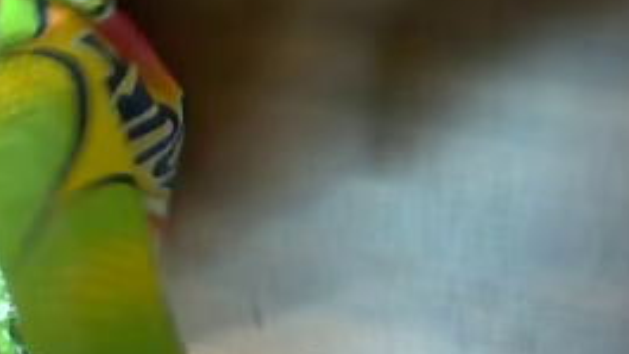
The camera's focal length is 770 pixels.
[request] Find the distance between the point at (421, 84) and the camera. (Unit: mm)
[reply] Approximately 96 mm.
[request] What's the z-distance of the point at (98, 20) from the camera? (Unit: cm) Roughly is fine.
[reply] The camera is 9 cm from the point at (98, 20).
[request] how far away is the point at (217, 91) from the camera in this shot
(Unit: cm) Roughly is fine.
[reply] I'd estimate 10 cm.
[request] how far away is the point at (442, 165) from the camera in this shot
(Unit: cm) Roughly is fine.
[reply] 10 cm.
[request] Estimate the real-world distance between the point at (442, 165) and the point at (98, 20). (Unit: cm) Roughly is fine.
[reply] 5 cm or so.
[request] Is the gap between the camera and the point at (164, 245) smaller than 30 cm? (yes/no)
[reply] Yes
